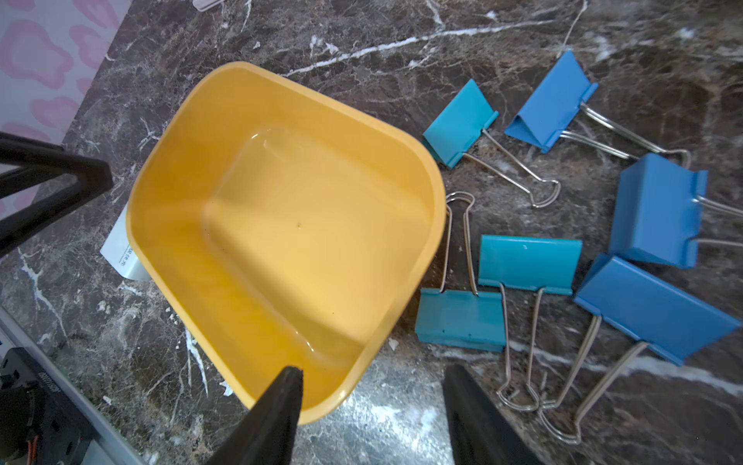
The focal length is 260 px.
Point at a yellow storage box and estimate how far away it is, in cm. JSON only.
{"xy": [176, 201], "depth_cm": 24.3}
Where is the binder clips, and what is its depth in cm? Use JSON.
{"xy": [531, 262], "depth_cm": 15.5}
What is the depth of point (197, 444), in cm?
22.0
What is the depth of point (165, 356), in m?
0.254
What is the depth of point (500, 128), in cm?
19.6
